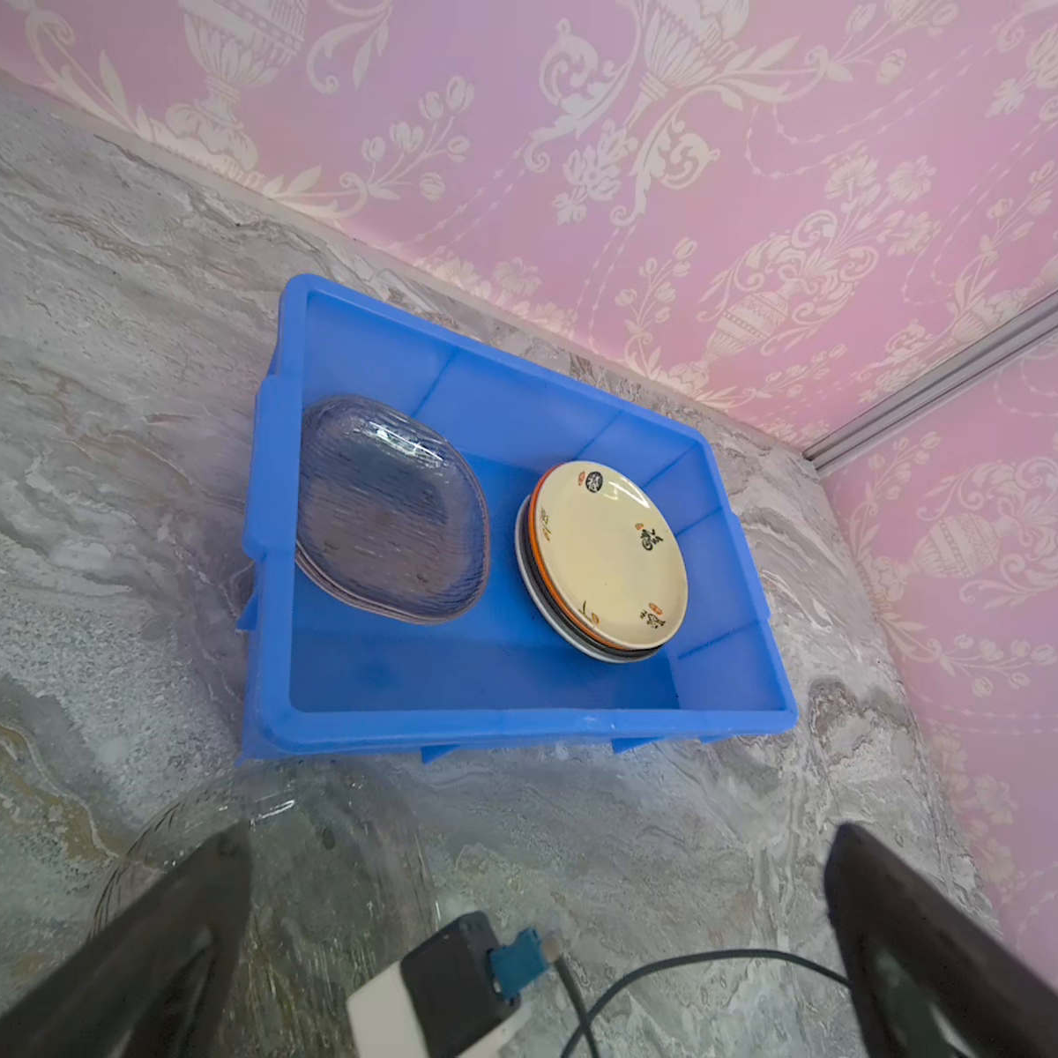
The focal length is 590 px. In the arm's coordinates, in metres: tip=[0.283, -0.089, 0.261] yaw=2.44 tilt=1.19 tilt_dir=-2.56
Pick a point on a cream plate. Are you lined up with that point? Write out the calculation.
Cream plate: pixel (612, 547)
Where the gripper would land if it went straight down: (207, 934)
Gap right in the image ≈ 0.227 m
Gap up in the image ≈ 0.257 m
Image right, in the arm's axes = (cos(yaw), sin(yaw)) = (cos(2.44), sin(2.44)) = (-0.764, 0.645)
Image up, in the arm's axes = (-sin(yaw), cos(yaw)) = (-0.645, -0.764)
Move = gap right × image right + gap up × image up = 0.227 × (-0.764, 0.645) + 0.257 × (-0.645, -0.764) = (-0.339, -0.050) m
New position = tip + move = (0.283, -0.089) + (-0.339, -0.050) = (-0.056, -0.139) m
Distance to move = √((-0.339)² + (-0.050)²) = 0.343 m
Lined up (within 0.02 m)? 0.343 ≥ 0.02, so no
